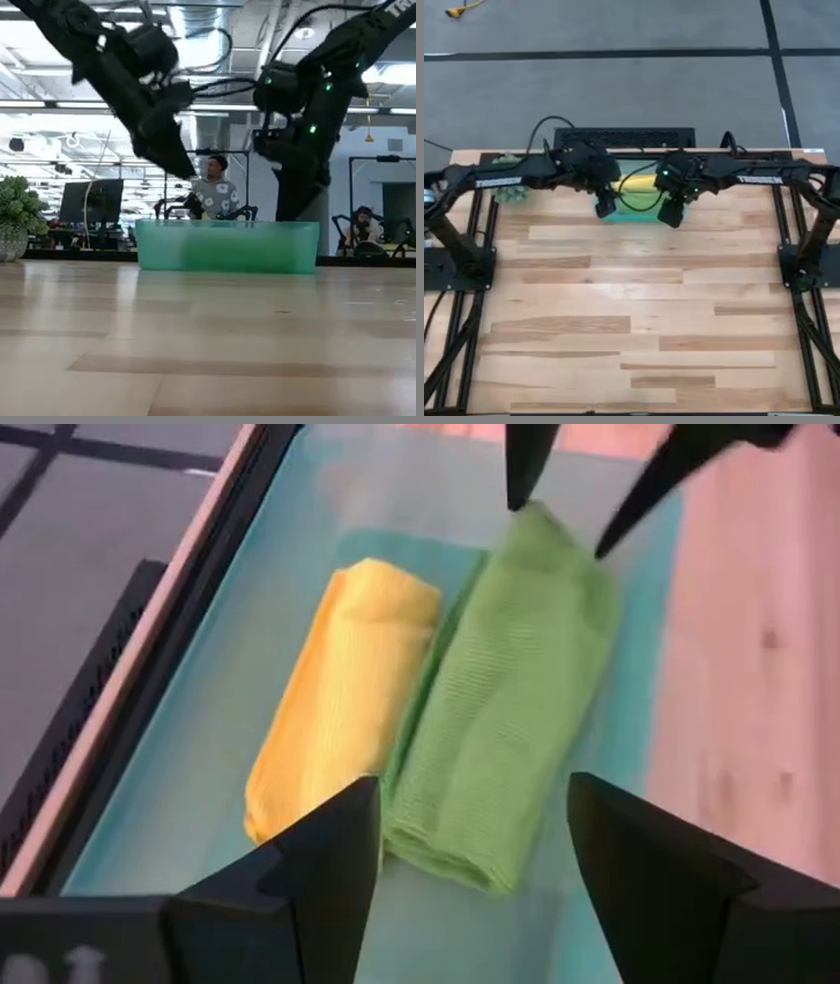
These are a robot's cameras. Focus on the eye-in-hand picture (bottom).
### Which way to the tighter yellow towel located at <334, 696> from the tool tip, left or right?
left

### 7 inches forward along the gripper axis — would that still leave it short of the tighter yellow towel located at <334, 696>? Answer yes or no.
no

